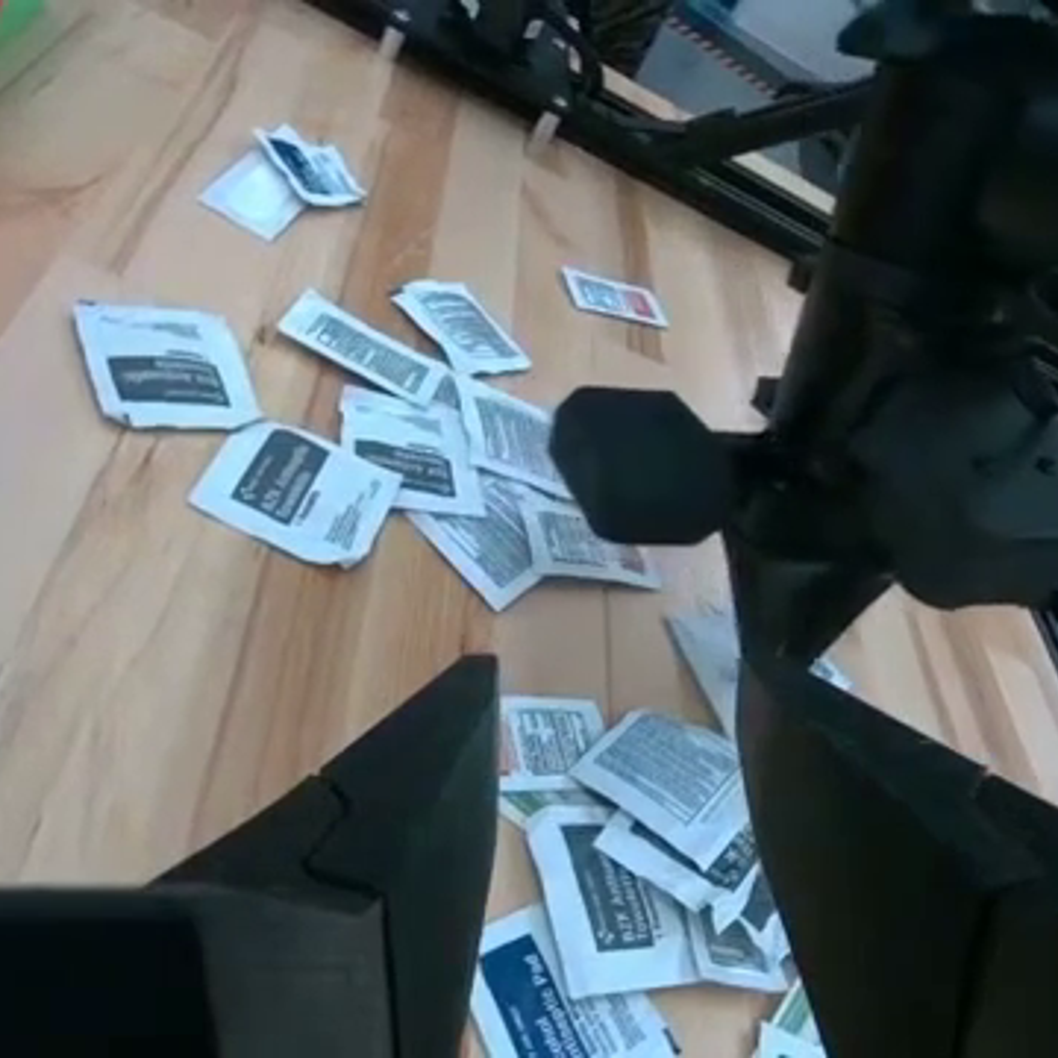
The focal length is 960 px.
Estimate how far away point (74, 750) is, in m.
0.227
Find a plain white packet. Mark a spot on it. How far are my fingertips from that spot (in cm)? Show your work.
Where the fingertips would meet: at (626, 704), depth ~ 11.0 cm
Plain white packet: at (621, 924), depth ~ 26.1 cm
Ahead = object depth - fingertip depth = 26.1 - 11.0 = 15.1 cm
Right of the fingertips ~ 1.3 cm
Down from the fingertips ~ 8.7 cm
Straight-line distance = sqrt(ahead**2 + right**2 + down**2) = sqrt(15.1**2 + 1.3**2 + 8.7**2) = 17.5 cm
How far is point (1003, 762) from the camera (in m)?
0.412
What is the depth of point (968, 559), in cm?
23.7
